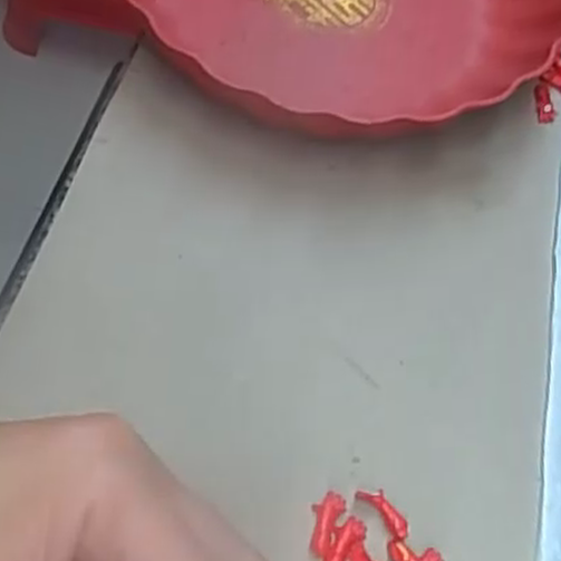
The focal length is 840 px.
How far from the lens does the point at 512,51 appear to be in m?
0.426

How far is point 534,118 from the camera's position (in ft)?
1.401

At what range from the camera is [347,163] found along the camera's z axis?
0.399 meters

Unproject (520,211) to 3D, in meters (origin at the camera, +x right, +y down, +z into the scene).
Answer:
(0.113, -0.033, 0.399)

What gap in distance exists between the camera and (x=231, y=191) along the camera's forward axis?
0.380 metres

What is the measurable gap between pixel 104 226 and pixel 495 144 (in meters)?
0.195

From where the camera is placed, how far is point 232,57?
41.6 centimetres

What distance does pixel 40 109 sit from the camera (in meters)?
1.386

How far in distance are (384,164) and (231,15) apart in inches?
4.39

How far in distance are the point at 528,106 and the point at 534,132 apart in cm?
1.5

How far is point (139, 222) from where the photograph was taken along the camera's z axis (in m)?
0.370

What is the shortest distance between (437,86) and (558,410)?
17.0 cm

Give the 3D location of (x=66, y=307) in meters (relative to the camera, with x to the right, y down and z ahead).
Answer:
(-0.090, 0.011, 0.352)

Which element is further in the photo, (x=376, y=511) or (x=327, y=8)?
(x=327, y=8)

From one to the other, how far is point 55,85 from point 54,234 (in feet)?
3.421

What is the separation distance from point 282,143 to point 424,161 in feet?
0.228

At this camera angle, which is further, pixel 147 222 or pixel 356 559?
pixel 147 222

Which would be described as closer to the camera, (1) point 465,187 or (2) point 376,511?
(2) point 376,511

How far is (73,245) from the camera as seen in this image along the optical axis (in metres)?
0.362

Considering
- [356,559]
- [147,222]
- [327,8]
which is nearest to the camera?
[356,559]

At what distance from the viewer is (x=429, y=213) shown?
15.53 inches

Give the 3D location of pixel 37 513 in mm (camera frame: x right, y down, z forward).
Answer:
(-53, 51, 189)

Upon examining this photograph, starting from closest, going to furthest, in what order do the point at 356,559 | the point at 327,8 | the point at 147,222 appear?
1. the point at 356,559
2. the point at 147,222
3. the point at 327,8
